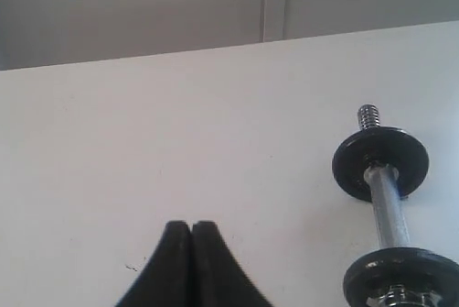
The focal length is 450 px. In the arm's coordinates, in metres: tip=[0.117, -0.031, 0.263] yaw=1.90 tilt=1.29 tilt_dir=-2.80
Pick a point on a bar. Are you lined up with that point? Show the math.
Bar: at (390, 217)
Going straight down, the gripper lands: below the image
Offset right in the image ≈ 0.172 m
Offset up in the image ≈ 0.196 m
Image right, in the arm's axes = (cos(yaw), sin(yaw)) = (cos(1.90), sin(1.90)) = (-0.323, 0.946)
Image up, in the arm's axes = (-sin(yaw), cos(yaw)) = (-0.946, -0.323)
Move = offset right * image right + offset up * image up = 0.172 * (-0.323, 0.946) + 0.196 * (-0.946, -0.323) = (-0.241, 0.099) m
New position = tip + move = (0.117, -0.031) + (-0.241, 0.099) = (-0.124, 0.068) m
Length of the move = sqrt((-0.241)^2 + 0.099^2) = 0.261 m
Lined up (within 0.02 m)? 0.261 >= 0.02, so no
